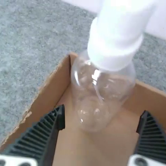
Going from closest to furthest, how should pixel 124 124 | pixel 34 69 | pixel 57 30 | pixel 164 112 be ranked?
pixel 164 112
pixel 124 124
pixel 34 69
pixel 57 30

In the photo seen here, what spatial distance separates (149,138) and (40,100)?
91mm

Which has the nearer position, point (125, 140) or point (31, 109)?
point (31, 109)

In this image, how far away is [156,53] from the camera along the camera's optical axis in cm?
23.0

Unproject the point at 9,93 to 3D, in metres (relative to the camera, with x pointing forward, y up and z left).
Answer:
(0.186, -0.013, 0.088)

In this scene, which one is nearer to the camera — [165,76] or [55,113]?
[55,113]

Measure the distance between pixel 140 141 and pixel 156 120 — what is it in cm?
2.4

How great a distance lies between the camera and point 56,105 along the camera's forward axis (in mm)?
178

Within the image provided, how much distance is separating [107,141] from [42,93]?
0.09 m

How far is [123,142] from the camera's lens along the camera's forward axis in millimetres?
165

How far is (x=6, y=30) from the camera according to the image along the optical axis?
234 mm

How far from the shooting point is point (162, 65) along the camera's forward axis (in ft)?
0.72

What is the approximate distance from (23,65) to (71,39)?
0.262 ft

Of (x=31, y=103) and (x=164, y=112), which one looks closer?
(x=31, y=103)

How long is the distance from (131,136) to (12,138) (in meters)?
0.12

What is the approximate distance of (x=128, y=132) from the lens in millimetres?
170

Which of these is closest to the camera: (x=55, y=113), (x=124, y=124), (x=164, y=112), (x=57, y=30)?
(x=55, y=113)

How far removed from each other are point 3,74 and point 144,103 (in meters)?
0.17

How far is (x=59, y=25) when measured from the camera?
24.6 cm

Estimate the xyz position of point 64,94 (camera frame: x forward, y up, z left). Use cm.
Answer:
(18.5, -1.4, 2.2)

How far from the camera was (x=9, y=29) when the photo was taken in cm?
23.5

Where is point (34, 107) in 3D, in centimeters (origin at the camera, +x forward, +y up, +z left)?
(13.2, -2.1, 4.2)

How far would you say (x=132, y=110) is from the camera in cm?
17.8
